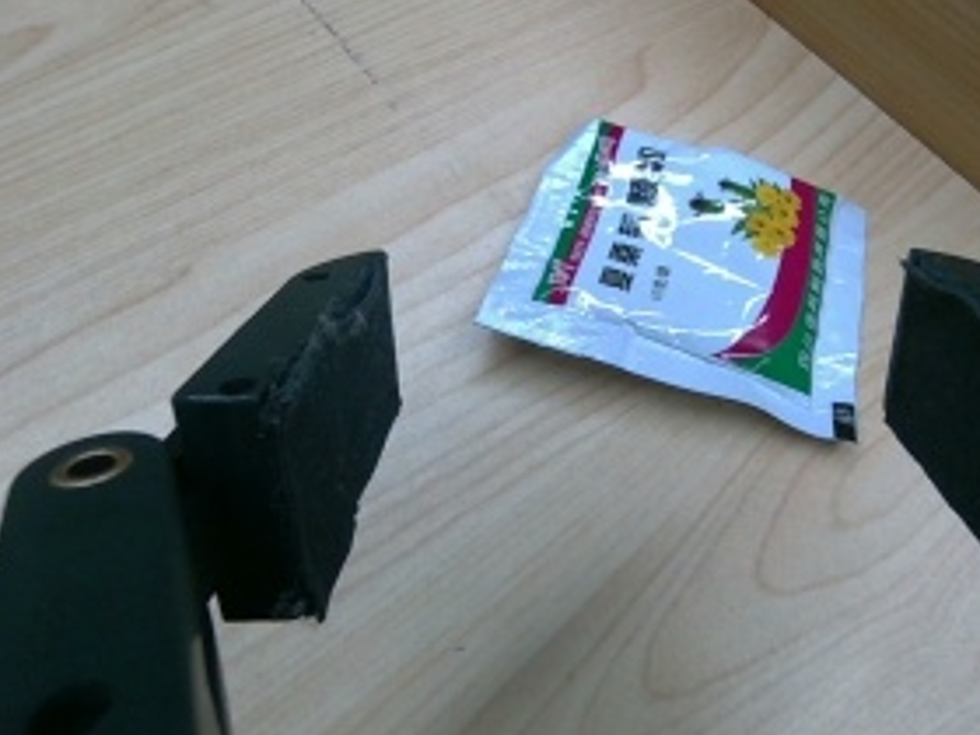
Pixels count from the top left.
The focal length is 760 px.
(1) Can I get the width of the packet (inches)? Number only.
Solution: 3.2
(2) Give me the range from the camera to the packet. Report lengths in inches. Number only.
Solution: 6.7
